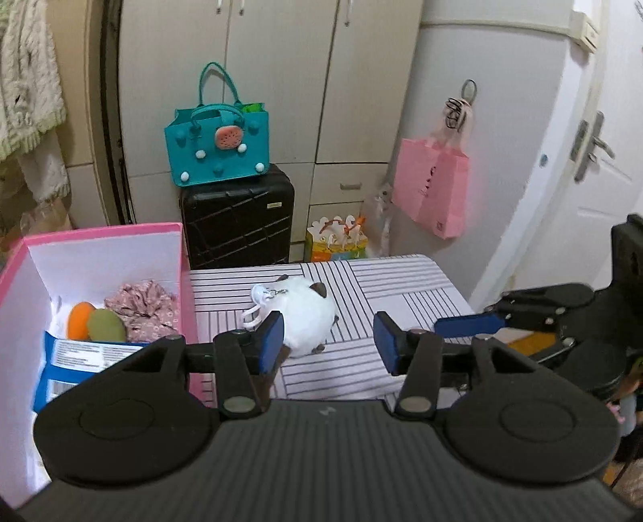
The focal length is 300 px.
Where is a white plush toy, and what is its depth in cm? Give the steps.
Location: (309, 312)
Endpoints: (251, 292), (329, 331)
Size in pixels = √((329 − 251)² + (331 − 292)²) = 87 px
Actual size ≈ 8.6 cm
Distance from the camera = focal length × actual size / size in pixels = 300 × 8.6 / 87 = 29.7 cm
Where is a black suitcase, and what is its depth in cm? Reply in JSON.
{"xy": [235, 221], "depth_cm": 88.6}
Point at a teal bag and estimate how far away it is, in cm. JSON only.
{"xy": [215, 142], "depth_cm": 74.5}
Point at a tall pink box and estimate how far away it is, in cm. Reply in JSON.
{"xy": [72, 267], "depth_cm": 24.6}
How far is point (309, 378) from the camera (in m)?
0.285
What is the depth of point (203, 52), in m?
0.730
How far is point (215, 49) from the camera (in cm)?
74.0
